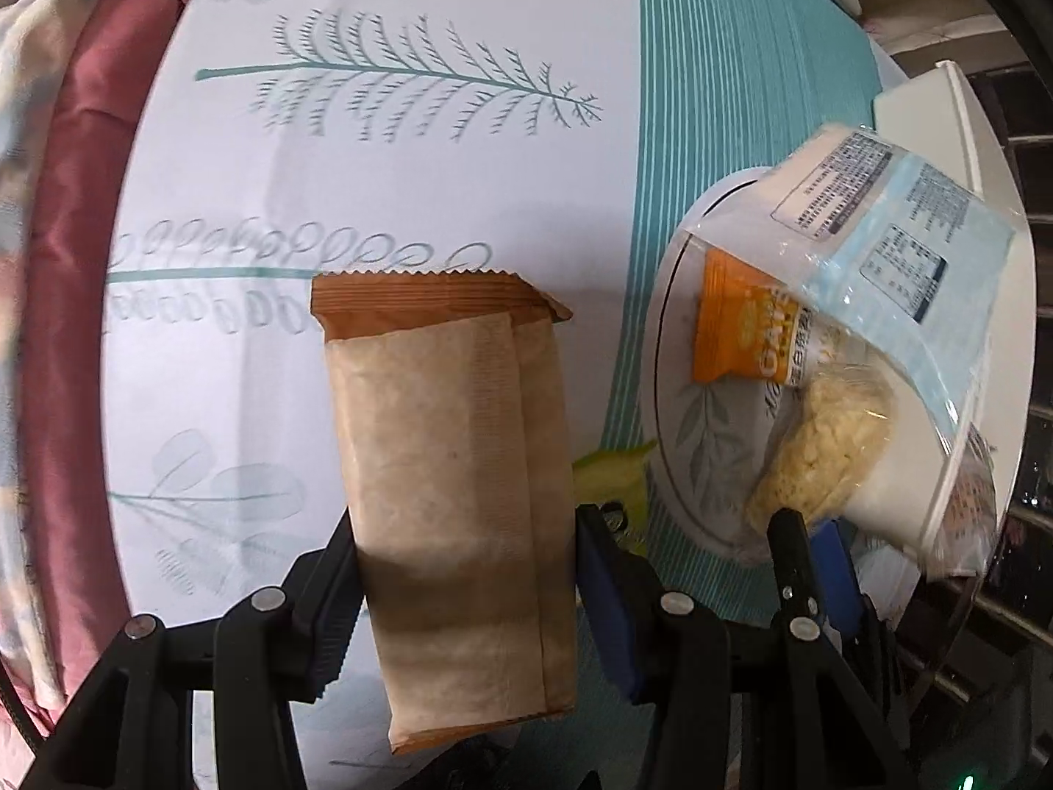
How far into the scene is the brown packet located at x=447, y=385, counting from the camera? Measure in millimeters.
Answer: 97 millimeters or so.
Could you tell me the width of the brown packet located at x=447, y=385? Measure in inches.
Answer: I'd say 2.0 inches.
